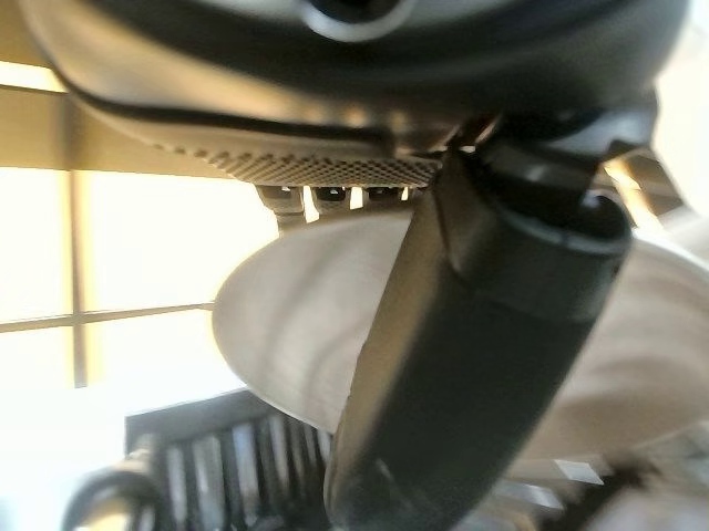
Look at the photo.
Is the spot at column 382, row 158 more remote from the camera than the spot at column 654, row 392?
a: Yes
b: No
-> b: No
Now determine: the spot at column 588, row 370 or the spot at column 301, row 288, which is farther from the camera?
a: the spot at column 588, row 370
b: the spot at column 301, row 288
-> a: the spot at column 588, row 370
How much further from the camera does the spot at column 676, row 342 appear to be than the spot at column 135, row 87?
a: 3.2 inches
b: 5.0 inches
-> a: 3.2 inches
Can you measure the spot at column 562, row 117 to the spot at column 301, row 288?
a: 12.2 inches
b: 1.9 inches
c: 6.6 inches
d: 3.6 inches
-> d: 3.6 inches
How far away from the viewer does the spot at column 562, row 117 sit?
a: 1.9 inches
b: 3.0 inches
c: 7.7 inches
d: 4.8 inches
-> a: 1.9 inches
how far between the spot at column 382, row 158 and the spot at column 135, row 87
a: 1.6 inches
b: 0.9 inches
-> a: 1.6 inches
